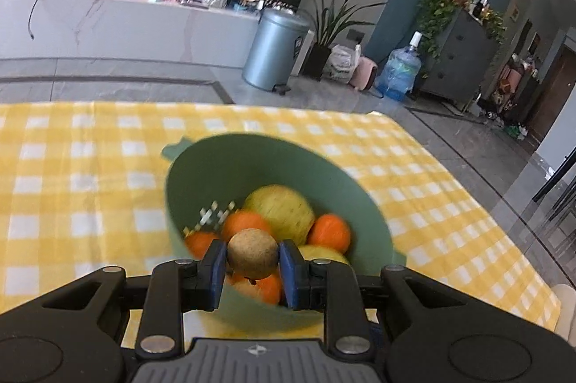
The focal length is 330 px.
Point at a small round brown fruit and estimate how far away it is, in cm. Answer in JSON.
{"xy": [253, 256], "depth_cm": 14.6}
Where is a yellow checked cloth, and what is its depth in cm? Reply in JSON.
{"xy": [16, 200], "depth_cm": 25.7}
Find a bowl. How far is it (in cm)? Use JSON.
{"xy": [224, 168], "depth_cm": 32.3}
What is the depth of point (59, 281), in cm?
22.0
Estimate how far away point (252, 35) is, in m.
1.699
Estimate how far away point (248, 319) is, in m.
0.209
